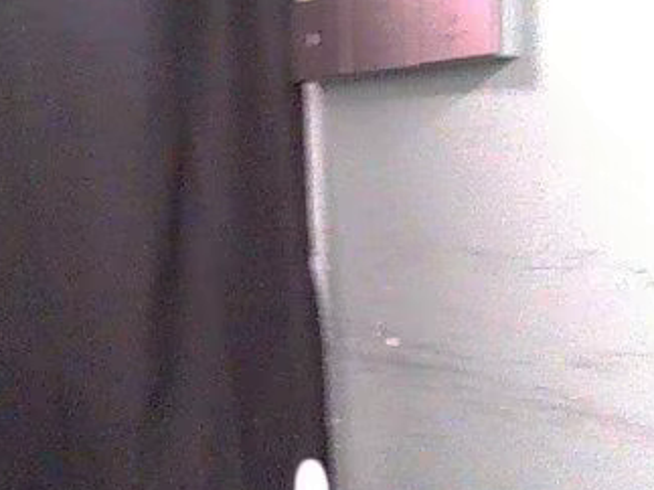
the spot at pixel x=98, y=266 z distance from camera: 87.6 centimeters
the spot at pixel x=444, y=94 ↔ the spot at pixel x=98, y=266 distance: 41.7 centimeters
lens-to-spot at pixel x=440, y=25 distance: 77.4 centimeters
